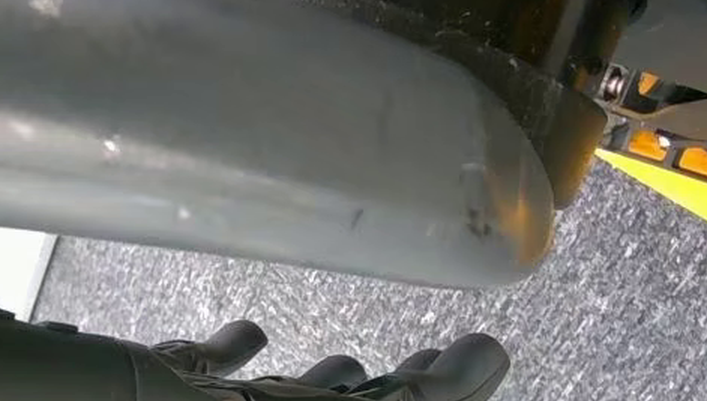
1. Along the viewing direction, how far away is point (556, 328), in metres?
0.518 metres
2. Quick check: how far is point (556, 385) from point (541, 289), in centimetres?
7.8 centimetres
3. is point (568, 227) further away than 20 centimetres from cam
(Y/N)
Y
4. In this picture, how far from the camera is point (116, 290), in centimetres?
97.0 centimetres
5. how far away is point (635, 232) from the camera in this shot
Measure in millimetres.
484 millimetres
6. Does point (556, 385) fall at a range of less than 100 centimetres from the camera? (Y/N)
Y
